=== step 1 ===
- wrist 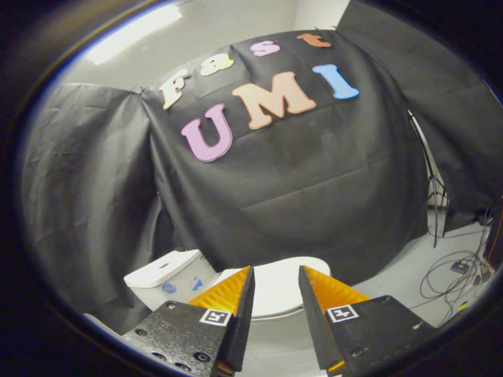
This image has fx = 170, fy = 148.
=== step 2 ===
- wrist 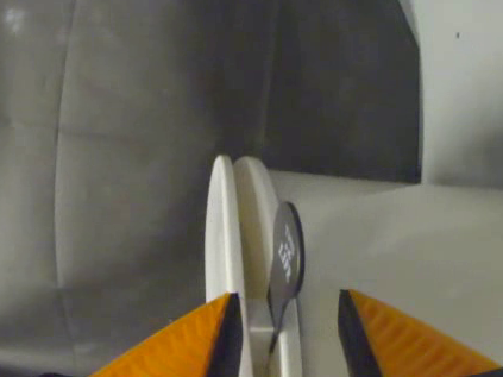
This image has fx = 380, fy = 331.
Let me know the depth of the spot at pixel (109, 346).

It's about 23.9 inches away.

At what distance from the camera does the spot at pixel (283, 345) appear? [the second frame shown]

Its depth is about 6.0 inches.

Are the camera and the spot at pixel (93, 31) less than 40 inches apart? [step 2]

yes

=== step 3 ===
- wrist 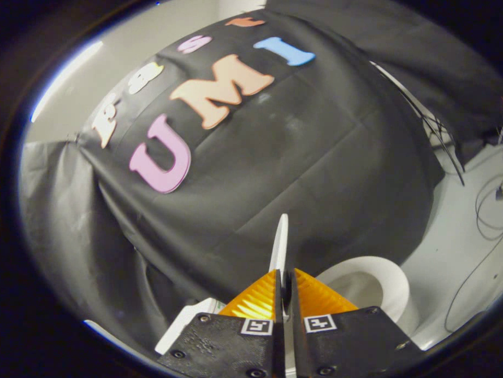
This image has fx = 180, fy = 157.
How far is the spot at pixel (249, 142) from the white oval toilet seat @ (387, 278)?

Roughly 21.8 inches in a straight line.

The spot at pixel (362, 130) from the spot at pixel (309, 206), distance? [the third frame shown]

Straight line: 13.7 inches.

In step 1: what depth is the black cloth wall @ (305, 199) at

Approximately 26.3 inches.

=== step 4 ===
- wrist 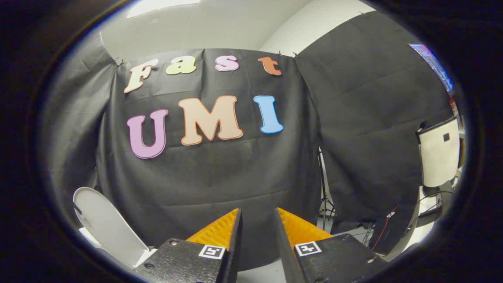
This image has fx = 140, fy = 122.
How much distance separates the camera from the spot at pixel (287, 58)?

Depth: 45.2 inches.

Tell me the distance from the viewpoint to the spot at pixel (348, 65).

Maybe 23.7 inches.

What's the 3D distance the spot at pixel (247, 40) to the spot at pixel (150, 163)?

The distance is about 111.4 inches.

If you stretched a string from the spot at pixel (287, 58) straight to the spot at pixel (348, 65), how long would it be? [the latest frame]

It comes to 28.4 inches.

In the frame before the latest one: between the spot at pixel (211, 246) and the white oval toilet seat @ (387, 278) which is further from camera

The spot at pixel (211, 246), I'd say.

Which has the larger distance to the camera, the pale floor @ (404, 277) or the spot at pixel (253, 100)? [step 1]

The spot at pixel (253, 100) sits farther back.

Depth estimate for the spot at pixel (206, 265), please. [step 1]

25.5 inches or so.

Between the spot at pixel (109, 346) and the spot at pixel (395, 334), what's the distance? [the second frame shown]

25.5 inches or so.

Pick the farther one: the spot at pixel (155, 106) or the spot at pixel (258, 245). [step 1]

The spot at pixel (155, 106), by depth.

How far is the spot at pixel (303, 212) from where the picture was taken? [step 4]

I'd say 28.0 inches.

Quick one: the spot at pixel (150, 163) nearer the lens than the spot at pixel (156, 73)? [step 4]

yes

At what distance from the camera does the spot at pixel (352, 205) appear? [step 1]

I'd estimate 23.9 inches.

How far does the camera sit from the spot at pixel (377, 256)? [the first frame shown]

It's 22.2 inches away.

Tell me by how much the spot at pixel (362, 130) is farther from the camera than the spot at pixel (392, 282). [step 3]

It's 11.2 inches deeper.

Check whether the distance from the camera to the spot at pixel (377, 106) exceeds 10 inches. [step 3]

yes

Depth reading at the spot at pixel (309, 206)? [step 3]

That's 20.1 inches.

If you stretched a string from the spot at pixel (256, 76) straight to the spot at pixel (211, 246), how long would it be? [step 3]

About 28.5 inches.

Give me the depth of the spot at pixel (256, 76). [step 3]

About 20.9 inches.

